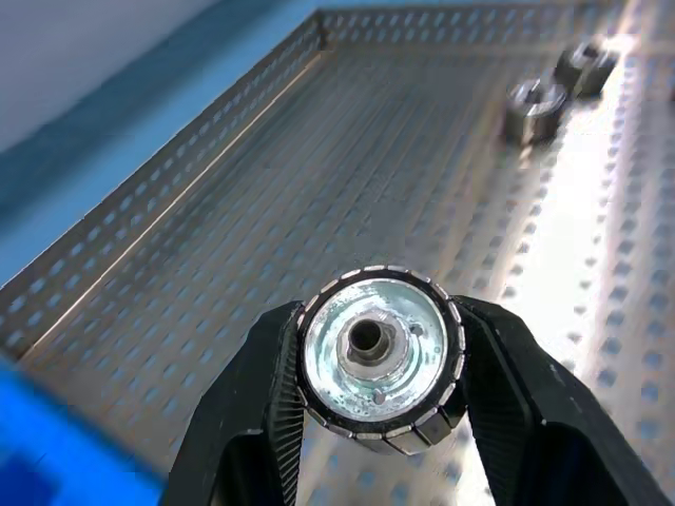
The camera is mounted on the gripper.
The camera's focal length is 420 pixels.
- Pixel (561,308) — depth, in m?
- The depth is 0.205 m.
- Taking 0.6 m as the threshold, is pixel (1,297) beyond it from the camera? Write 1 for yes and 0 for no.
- 0
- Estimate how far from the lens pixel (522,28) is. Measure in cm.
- That's 36.1 cm.
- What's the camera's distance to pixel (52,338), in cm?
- 25.7 cm or so.
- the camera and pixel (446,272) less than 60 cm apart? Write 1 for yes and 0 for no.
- 1
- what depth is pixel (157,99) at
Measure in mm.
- Looks like 483 mm.
